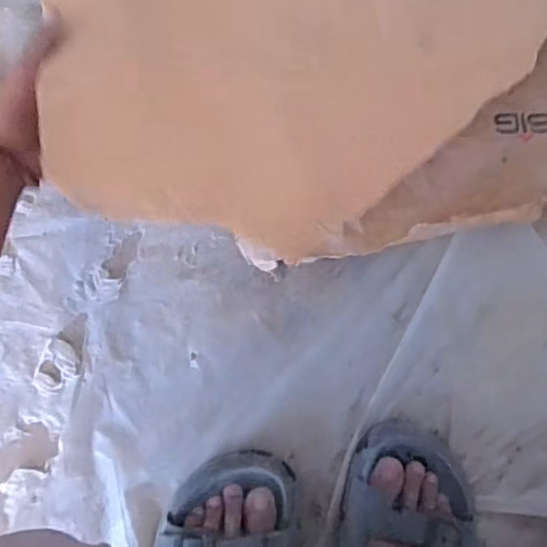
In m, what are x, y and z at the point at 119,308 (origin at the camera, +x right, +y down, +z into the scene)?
(-0.143, 0.027, 0.550)

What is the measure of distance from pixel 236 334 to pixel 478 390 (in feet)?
0.756

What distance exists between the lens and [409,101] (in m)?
0.433

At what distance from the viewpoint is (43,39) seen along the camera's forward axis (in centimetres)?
42.0

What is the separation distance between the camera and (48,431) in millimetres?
552

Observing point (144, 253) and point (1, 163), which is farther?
point (144, 253)

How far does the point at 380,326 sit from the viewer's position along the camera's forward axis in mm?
558

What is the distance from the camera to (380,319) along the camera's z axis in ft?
1.829

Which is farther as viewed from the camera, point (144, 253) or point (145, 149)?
point (144, 253)

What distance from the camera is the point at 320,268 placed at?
0.556 meters

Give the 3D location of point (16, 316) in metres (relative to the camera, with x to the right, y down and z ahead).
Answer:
(-0.238, 0.034, 0.550)

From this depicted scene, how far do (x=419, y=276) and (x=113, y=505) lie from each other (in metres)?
0.344

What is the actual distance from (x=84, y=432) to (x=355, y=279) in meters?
0.284

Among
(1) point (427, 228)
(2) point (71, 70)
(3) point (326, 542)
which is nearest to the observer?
(2) point (71, 70)

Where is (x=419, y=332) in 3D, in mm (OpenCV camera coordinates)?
(138, 51, 553)

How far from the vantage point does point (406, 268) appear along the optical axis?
0.552 m

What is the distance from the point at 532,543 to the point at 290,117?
17.62 inches

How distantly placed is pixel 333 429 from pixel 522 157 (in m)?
0.312

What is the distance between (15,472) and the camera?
21.86 inches

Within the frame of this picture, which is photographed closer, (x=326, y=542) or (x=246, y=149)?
(x=246, y=149)

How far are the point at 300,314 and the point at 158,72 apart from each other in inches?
10.38

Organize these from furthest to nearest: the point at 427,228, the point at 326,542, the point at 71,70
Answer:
the point at 326,542 → the point at 427,228 → the point at 71,70

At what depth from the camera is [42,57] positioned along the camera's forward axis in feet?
1.374
